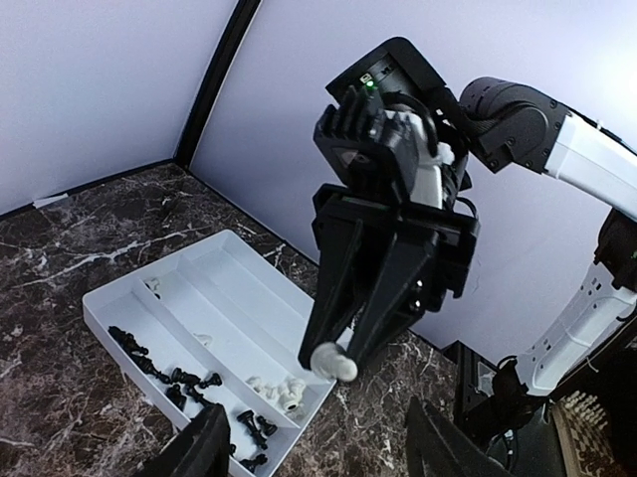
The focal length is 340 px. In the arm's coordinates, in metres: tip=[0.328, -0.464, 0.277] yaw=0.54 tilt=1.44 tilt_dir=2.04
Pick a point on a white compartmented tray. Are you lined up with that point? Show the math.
White compartmented tray: at (220, 290)
Going straight down, the gripper lands: below the picture
Gap right in the picture ≈ -0.023 m
Gap up in the picture ≈ 0.283 m
Picture right, in the arm's axes = (cos(yaw), sin(yaw)) = (cos(0.54), sin(0.54)) = (0.858, 0.514)
Picture up, in the arm's axes = (-sin(yaw), cos(yaw)) = (-0.514, 0.858)
Move = gap right · picture right + gap up · picture up = -0.023 · (0.858, 0.514) + 0.283 · (-0.514, 0.858) = (-0.165, 0.231) m
New position = tip + move = (0.328, -0.464) + (-0.165, 0.231) = (0.163, -0.233) m
Length of the move = √((-0.165)² + 0.231²) = 0.284 m
Lined up (within 0.02 m)? 0.284 ≥ 0.02, so no
